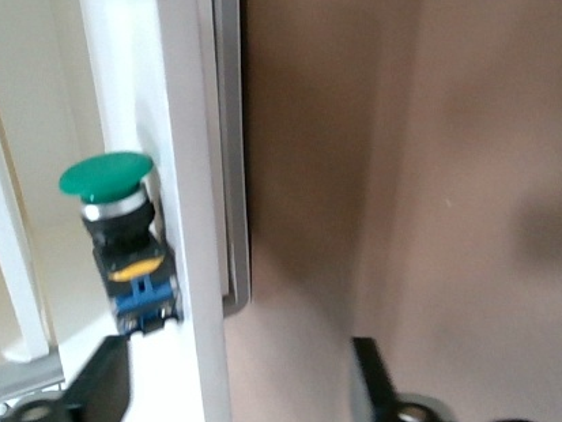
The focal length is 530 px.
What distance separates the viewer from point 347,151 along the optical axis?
0.240 metres

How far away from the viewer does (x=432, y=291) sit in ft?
0.692

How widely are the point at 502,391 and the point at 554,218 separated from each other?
71 millimetres

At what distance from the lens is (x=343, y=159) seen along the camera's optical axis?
0.246 metres

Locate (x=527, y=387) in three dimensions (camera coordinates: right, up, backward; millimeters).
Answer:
(81, -58, -178)

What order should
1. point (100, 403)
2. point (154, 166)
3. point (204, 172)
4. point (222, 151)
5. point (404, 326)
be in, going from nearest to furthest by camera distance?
point (100, 403) → point (204, 172) → point (154, 166) → point (404, 326) → point (222, 151)

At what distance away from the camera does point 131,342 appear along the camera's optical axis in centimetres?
29.0

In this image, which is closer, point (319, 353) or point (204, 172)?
point (204, 172)

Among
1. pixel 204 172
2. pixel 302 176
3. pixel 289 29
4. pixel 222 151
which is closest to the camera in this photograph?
pixel 204 172

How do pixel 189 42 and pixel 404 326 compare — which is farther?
pixel 404 326

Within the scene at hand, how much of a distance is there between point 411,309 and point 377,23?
117mm

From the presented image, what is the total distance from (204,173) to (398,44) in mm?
86

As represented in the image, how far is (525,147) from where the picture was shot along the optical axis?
155 millimetres

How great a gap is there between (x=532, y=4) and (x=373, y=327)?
164mm

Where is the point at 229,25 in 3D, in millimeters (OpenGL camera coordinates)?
(-30, 108, -299)

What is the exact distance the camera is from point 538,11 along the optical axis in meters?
0.139

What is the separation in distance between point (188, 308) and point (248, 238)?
18.8 centimetres

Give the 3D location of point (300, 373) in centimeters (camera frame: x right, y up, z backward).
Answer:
(1.3, -10.8, -35.8)

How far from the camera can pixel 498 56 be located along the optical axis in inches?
6.08

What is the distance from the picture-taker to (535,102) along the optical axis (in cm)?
14.7

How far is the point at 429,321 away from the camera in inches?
8.53

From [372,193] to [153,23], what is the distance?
121 millimetres

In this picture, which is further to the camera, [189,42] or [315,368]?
[315,368]
